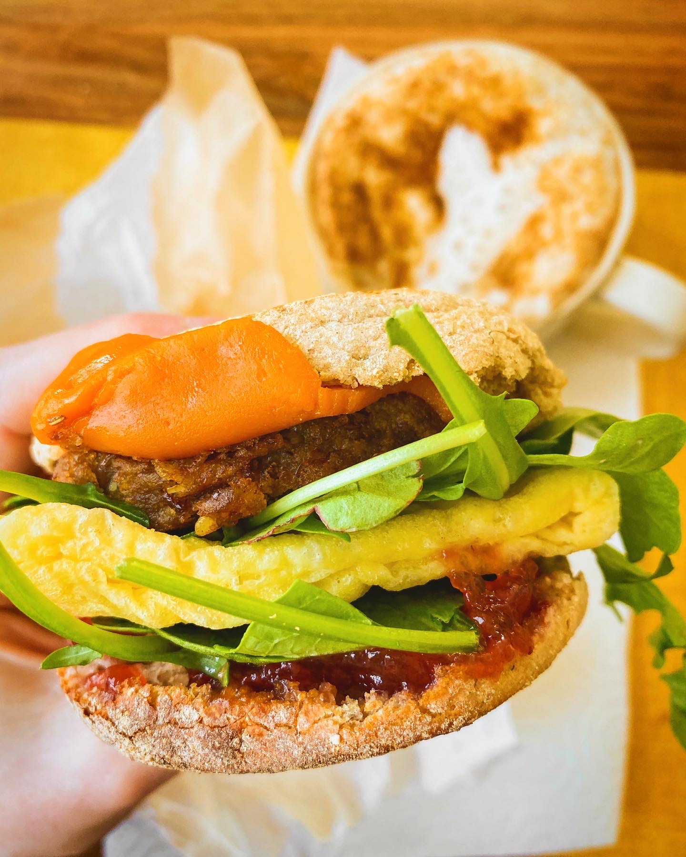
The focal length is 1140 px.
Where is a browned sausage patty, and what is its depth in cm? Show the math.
Pixel: (251, 464)
Endpoints: (55, 478), (440, 423)
Apparent size = √((440 - 55)² + (478 - 423)²) = 389 px
Real size ≈ 7.0 cm
Depth = focal length · real size / apparent size = 1140 · 7.0 / 389 = 20.5 cm
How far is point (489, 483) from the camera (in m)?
0.20
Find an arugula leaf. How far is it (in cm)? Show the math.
Pixel: (290, 612)
Endpoints: (115, 572), (472, 649)
Apparent size = √((472 - 115)² + (649 - 572)²) = 365 px
Real size ≈ 6.2 cm
Depth = focal length · real size / apparent size = 1140 · 6.2 / 365 = 19.4 cm
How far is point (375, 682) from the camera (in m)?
0.21
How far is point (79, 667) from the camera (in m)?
0.22
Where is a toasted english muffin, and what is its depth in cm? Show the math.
Pixel: (313, 713)
Endpoints: (103, 739), (570, 636)
Apparent size = √((570 - 103)² + (739 - 636)²) = 478 px
Real size ≈ 8.5 cm
Depth = focal length · real size / apparent size = 1140 · 8.5 / 478 = 20.3 cm
